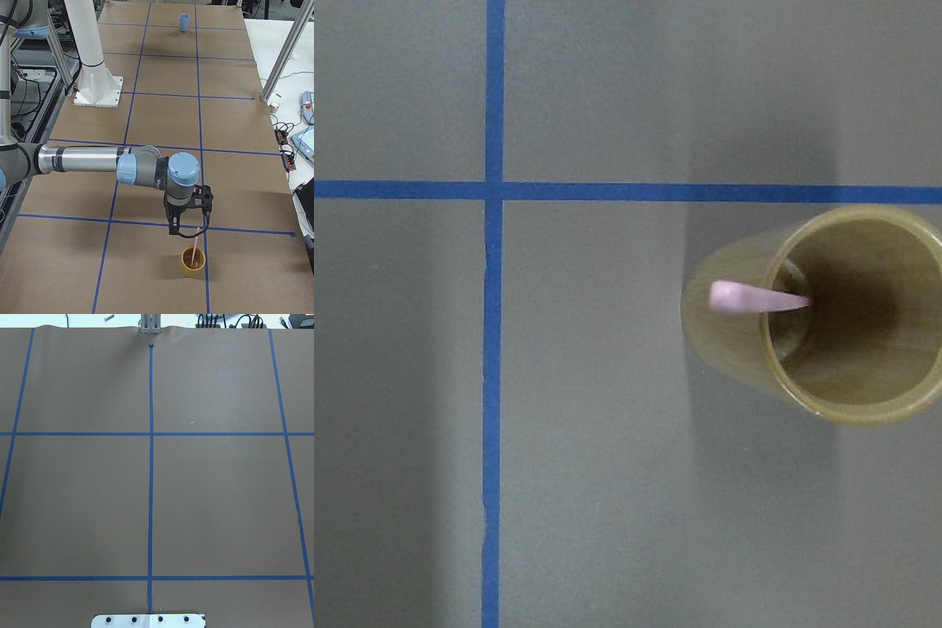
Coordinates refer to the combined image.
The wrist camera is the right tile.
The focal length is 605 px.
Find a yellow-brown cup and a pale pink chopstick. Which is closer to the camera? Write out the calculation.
Yellow-brown cup: pixel (847, 316), depth ≈ 30.8 cm
Pale pink chopstick: pixel (759, 298), depth ≈ 22.7 cm
Depths: 22.7 < 30.8
Closer to the camera: pale pink chopstick
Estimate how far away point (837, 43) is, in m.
0.345
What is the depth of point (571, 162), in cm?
34.4
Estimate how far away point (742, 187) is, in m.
0.347
